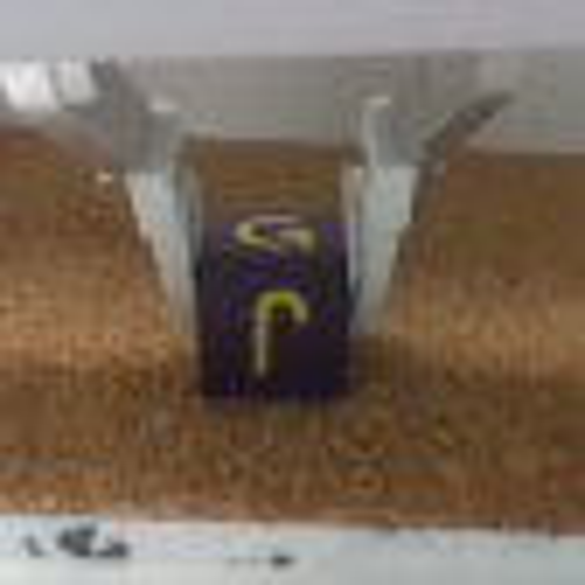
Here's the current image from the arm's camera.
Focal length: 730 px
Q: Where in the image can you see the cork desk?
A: <295, 470>
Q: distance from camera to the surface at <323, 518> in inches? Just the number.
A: 5.2
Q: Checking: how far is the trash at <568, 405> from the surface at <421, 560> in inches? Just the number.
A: Can't see any trash.
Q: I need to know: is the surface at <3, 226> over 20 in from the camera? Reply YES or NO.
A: NO.
